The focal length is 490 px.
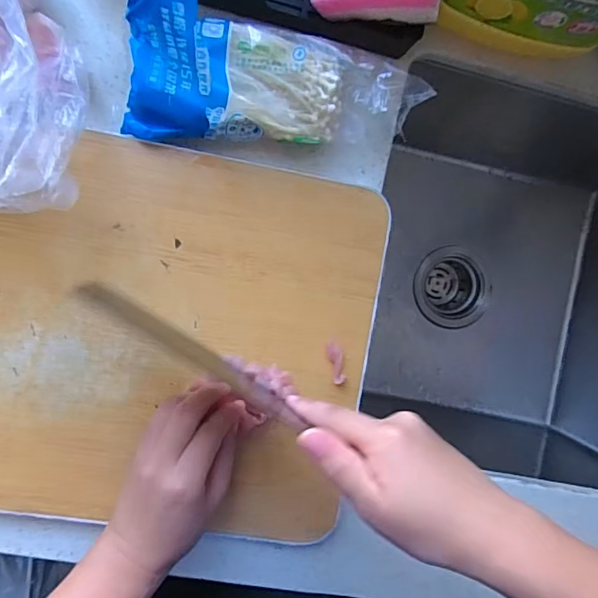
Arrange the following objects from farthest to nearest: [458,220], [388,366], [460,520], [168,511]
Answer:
[458,220], [388,366], [168,511], [460,520]

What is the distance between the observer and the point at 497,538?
26.4 centimetres

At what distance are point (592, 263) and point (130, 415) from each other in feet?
1.975

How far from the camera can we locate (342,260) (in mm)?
407

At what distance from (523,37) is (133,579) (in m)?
0.490

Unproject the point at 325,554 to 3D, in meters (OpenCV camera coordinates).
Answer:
(0.022, 0.215, 0.432)

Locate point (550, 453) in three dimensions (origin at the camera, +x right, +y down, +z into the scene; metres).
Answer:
(0.340, 0.208, 0.692)

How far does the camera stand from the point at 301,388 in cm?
40.2

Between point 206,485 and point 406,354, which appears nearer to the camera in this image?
point 206,485

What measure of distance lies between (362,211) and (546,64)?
208 mm

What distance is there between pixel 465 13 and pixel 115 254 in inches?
13.00

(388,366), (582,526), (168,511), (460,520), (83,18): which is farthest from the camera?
(388,366)

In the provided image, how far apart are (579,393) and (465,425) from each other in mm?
152

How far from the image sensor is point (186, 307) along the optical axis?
389 mm

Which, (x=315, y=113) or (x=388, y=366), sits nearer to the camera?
(x=315, y=113)

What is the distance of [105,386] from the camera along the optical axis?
1.253ft

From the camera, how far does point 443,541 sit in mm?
266

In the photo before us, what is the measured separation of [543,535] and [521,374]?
20.07 inches

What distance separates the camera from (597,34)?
0.370 m

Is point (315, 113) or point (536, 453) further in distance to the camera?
point (536, 453)

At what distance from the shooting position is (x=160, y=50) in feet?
1.116

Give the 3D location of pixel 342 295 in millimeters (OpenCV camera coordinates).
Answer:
(35, -4, 409)

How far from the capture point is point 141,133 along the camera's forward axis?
0.366 m
